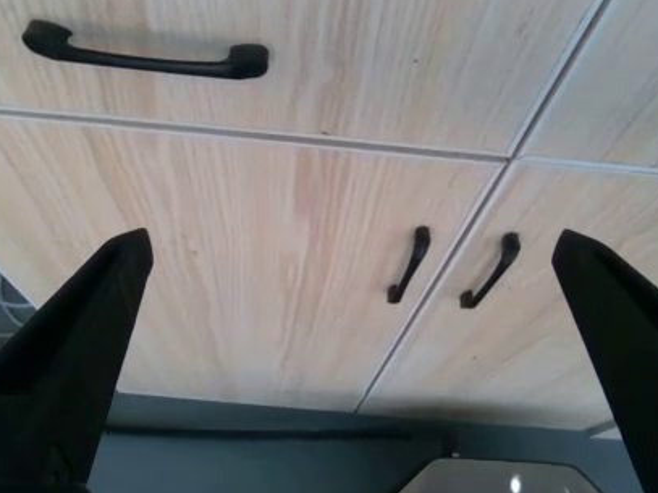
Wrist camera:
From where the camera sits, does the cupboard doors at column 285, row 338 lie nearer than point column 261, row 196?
Nope
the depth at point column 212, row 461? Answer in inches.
Close to 36.1 in.
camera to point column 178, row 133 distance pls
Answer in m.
Depth: 0.343 m.
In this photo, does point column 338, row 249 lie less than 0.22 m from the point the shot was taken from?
Nope
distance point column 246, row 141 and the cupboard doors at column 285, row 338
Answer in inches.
My estimate is 13.6 in.
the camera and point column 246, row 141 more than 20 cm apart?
Yep
